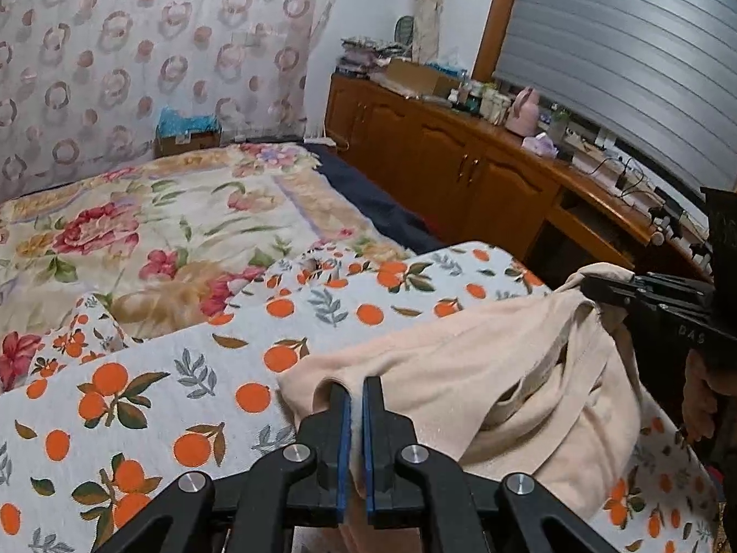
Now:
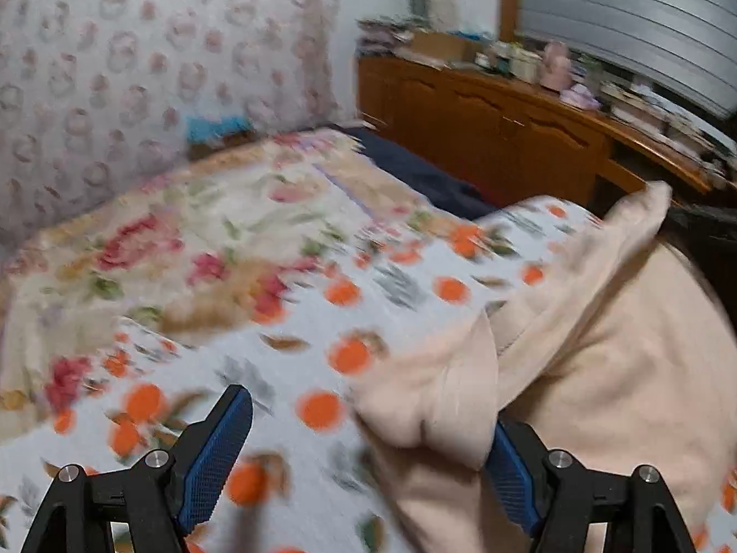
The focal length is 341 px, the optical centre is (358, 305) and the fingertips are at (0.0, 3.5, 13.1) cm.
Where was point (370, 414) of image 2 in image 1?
[290, 402]
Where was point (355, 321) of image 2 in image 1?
[287, 330]
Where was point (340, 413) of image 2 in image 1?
[268, 400]
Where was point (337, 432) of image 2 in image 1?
[265, 414]
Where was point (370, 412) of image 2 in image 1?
[290, 400]
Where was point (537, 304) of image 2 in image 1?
[441, 335]
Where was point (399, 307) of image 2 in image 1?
[323, 322]
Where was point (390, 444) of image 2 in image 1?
[304, 426]
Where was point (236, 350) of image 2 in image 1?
[188, 343]
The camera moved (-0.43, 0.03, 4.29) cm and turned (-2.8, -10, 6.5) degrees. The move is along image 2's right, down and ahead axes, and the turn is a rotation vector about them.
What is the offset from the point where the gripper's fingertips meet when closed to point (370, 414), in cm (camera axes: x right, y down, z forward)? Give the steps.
Same point in image 1: (290, 402)
Lens distortion: too large to triangulate
Depth ≈ 12.0 cm
Right of the camera ≈ 0.4 cm
Down from the camera ≈ 4.0 cm
Offset = (right, down, depth) − fingertips = (0.4, 4.0, 12.0) − (0.0, 3.5, 13.1) = (0.4, 0.5, -1.1) cm
Between the fingers? yes
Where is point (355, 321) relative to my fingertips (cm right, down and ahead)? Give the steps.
Same point in image 1: (287, 330)
Lens distortion: small
Corrected for the turn = (287, 330) rotated by (2.8, 10, -6.5) degrees = (350, 317)
Shift in x = 350 − 355 = -5 px, too small to triangulate
Depth ≈ 18.0 cm
Right of the camera = (x − centre x) × depth / focal length = (355 − 358) × 18.0 / 341 = -0.2 cm
Down from the camera = (y − centre y) × depth / focal length = (321 − 305) × 18.0 / 341 = 0.8 cm
Offset = (right, down, depth) − fingertips = (-0.2, 0.8, 18.0) − (0.0, 3.5, 13.1) = (-0.2, -2.7, 4.9) cm
Between the fingers? no
